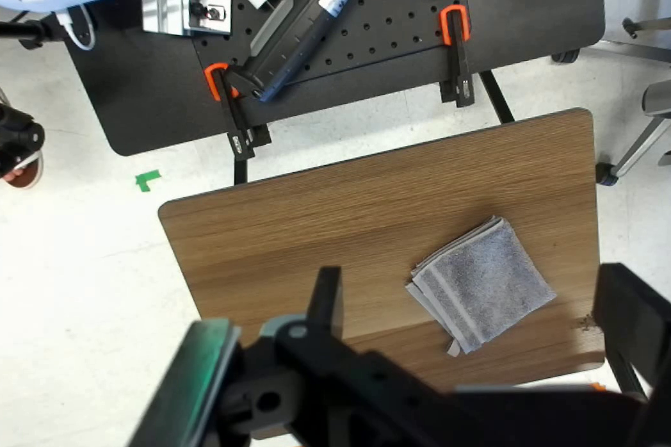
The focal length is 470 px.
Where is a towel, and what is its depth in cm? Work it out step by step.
Pixel: (478, 285)
Edge pixels: (432, 316), (526, 254)
Size in the image = √((526 − 432)² + (316 − 254)²) = 113 px
Physical size ≈ 17.6 cm
Depth = focal length × physical size ÷ size in the image = 470 × 17.6 ÷ 113 = 73.2 cm
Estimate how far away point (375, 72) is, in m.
0.593
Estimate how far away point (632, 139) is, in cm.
141.5
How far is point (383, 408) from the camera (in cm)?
8.1
